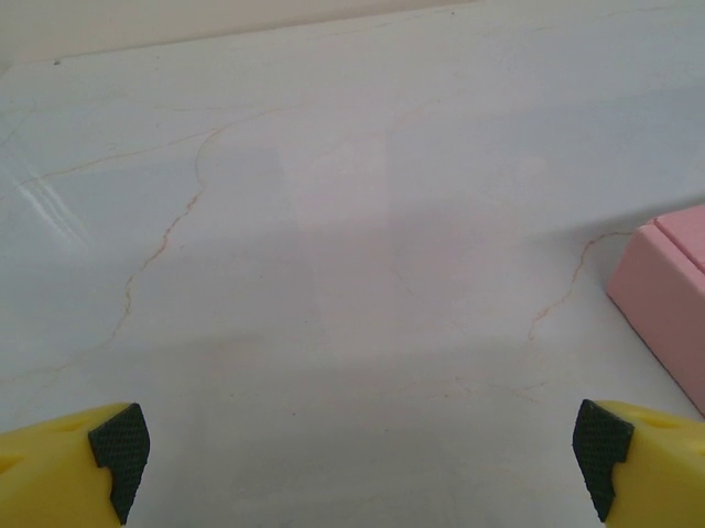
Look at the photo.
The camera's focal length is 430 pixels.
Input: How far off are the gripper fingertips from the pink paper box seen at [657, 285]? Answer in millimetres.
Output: It measures 124 millimeters.
